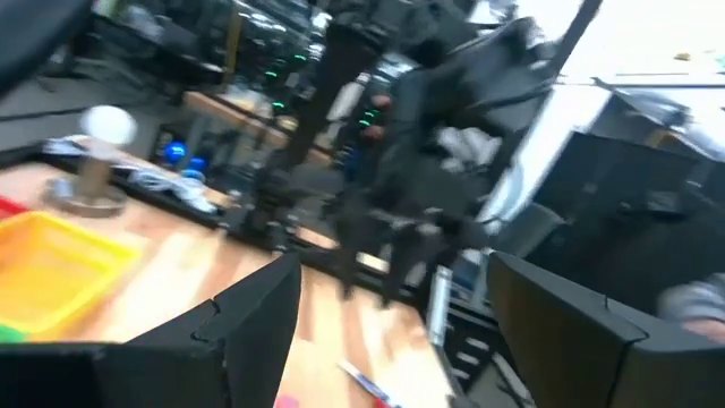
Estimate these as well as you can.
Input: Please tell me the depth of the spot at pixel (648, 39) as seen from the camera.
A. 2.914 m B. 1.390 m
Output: A
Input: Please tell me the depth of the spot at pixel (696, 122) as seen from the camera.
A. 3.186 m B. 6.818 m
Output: A
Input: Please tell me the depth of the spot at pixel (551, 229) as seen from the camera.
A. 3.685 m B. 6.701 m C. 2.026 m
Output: C
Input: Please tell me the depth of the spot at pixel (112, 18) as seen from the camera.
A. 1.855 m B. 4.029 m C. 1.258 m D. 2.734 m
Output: B
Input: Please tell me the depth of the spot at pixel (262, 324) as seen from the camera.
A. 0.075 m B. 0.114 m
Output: A
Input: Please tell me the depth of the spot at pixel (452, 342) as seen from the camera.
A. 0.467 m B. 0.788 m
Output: B
